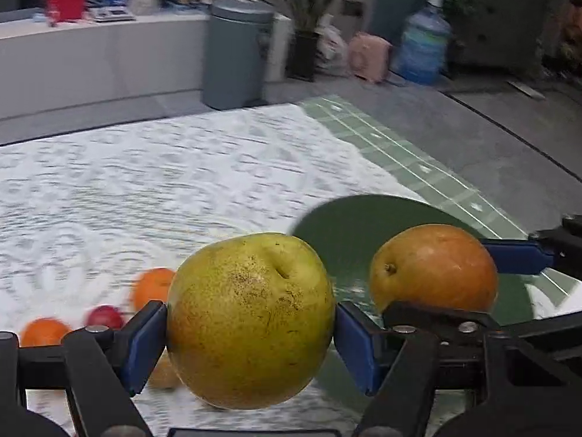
Looking at the picture, what's the actual width of the green pear? Report lengths in centimeters. Answer: 5.2
